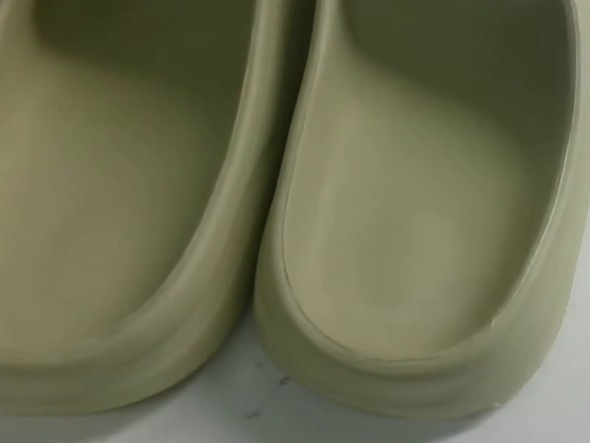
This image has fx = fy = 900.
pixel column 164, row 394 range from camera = 10.5 in
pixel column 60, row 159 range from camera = 12.0 in
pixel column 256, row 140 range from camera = 10.5 in
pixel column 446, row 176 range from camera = 11.0 in
